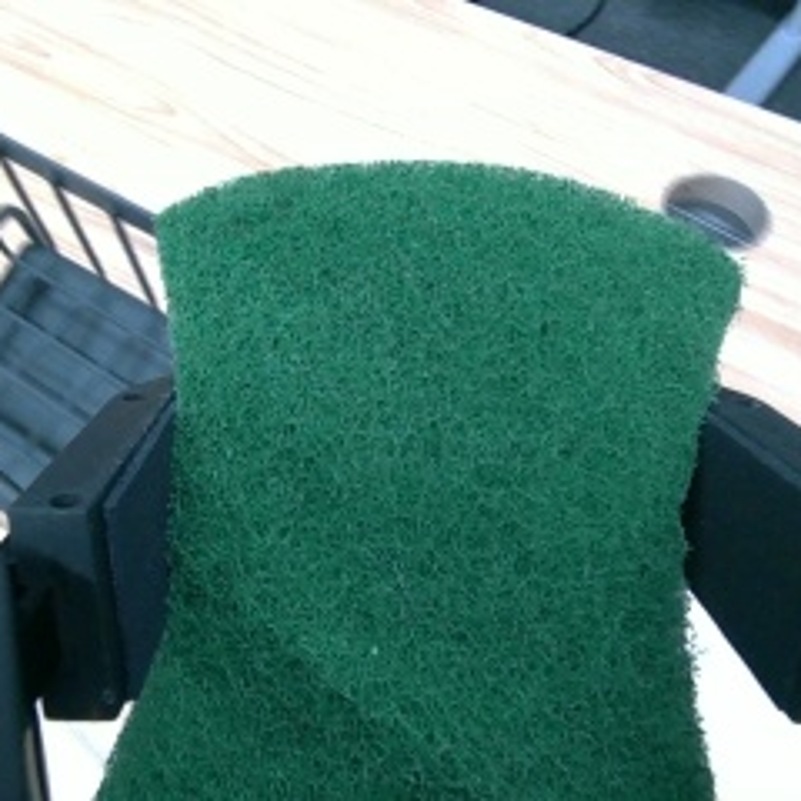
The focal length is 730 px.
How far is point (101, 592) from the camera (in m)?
0.070
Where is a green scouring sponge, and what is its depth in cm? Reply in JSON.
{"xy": [452, 322], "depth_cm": 8.3}
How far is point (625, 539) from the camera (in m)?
0.082
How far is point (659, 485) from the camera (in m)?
0.083
